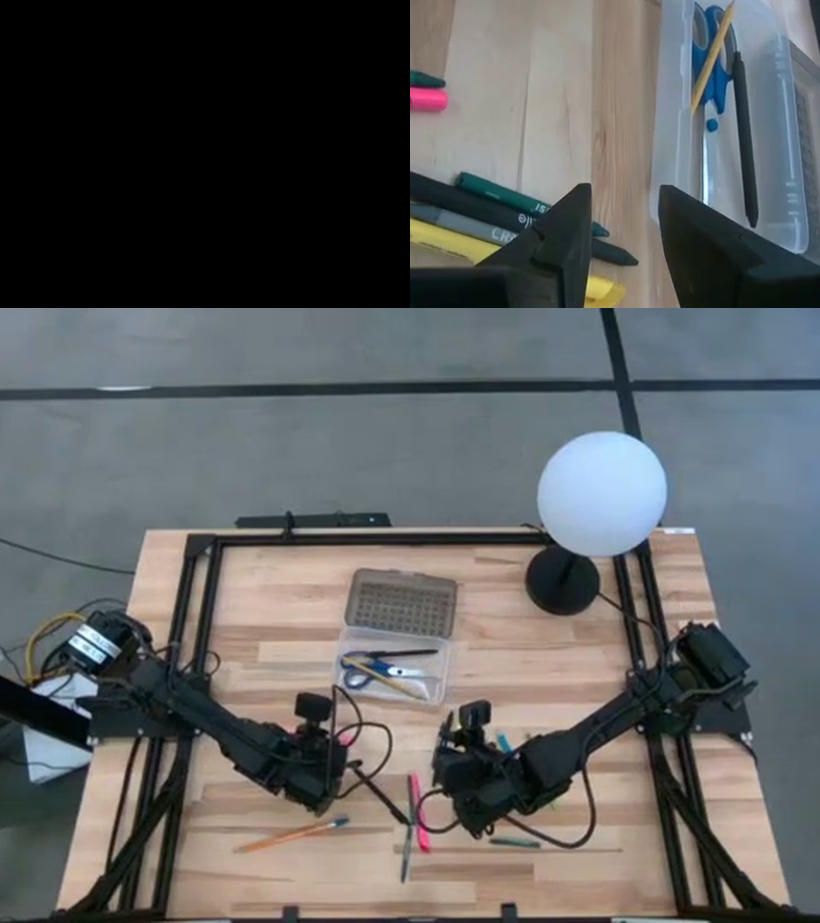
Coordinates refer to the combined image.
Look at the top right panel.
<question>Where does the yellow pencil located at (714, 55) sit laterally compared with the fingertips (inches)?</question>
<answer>3.3 in to the right</answer>
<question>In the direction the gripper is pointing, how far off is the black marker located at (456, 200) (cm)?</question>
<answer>about 3.3 cm</answer>
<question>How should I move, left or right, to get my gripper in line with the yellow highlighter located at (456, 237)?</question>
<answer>left</answer>
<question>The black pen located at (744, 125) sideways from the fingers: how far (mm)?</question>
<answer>110 mm to the right</answer>
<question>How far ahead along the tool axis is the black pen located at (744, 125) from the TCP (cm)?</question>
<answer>about 17.1 cm</answer>
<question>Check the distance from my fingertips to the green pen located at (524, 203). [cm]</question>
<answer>about 7.3 cm</answer>
